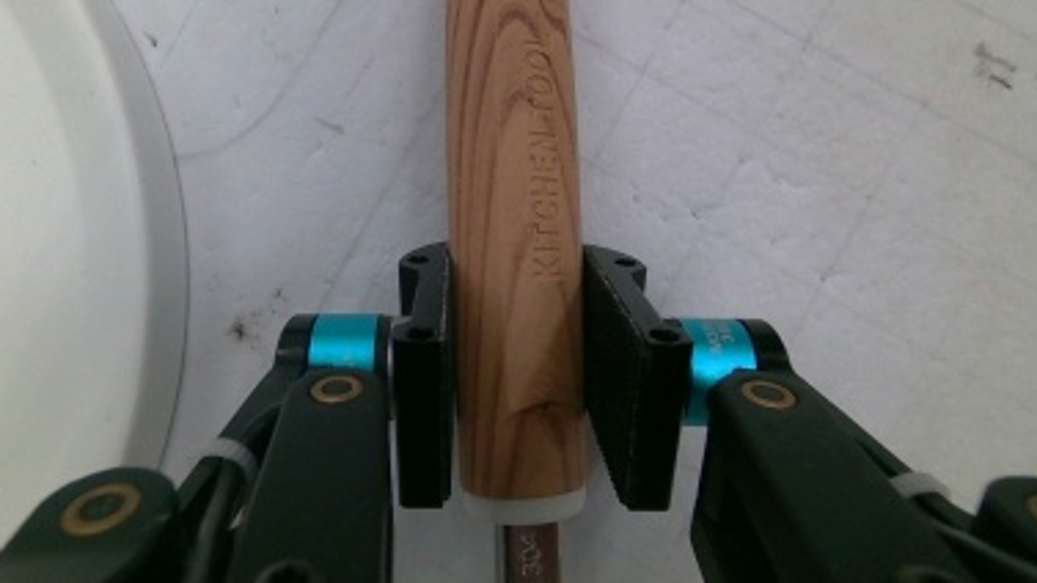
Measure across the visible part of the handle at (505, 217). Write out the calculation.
Actual span ≈ 1.7 cm
Endpoints: (451, 219), (578, 216)
Span in pixels = sqrt((578 - 451)^2 + (219 - 216)^2) = 127 px
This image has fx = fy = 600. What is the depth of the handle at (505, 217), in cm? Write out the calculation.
Distance from the camera = focal length * actual span / span in pixels = 600 * 1.7 / 127 = 8.0 cm
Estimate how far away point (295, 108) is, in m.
0.113
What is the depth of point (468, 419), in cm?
8.3
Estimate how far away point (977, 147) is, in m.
0.109
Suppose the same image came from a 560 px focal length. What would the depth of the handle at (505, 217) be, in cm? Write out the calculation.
Distance from the camera = focal length * actual span / span in pixels = 560 * 1.7 / 127 = 7.5 cm
